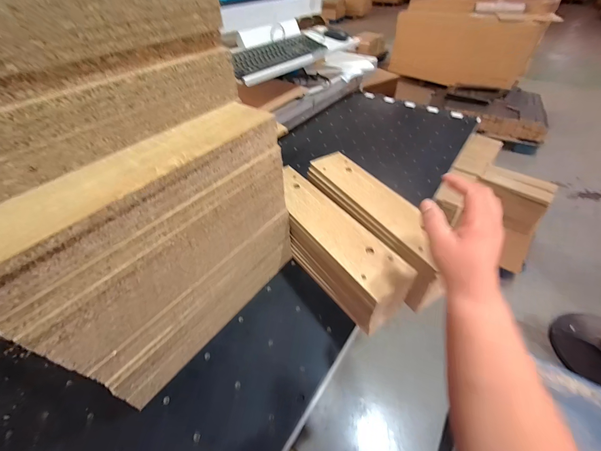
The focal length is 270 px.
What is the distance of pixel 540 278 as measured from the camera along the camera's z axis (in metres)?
1.460

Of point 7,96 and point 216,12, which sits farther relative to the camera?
point 216,12

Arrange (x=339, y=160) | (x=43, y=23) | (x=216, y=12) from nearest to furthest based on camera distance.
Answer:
1. (x=43, y=23)
2. (x=216, y=12)
3. (x=339, y=160)

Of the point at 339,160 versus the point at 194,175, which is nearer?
the point at 194,175

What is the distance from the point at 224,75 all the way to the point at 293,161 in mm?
512

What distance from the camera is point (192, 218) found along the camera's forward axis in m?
0.345

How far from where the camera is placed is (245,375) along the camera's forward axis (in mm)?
448

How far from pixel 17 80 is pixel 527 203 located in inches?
82.62

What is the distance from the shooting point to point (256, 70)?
0.784 m

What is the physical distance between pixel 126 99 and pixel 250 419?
0.469m

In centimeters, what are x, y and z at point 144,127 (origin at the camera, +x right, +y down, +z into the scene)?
(-20.4, -12.8, 34.4)

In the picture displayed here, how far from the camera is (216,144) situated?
33.8cm

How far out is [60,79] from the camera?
26.6 centimetres

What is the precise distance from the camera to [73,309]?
0.269m

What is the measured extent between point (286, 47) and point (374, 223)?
73.4 cm

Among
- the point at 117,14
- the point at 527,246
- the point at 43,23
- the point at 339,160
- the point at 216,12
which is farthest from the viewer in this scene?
the point at 527,246

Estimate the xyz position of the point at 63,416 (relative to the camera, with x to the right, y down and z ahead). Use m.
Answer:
(-0.361, 0.291, 0.405)

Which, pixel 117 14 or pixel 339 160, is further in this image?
pixel 339 160

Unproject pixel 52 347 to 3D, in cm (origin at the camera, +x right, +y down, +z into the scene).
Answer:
(-25.2, 12.3, 26.9)

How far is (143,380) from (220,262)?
200 mm

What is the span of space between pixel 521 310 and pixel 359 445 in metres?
1.156

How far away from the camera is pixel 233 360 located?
465mm

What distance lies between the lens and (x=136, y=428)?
1.302ft
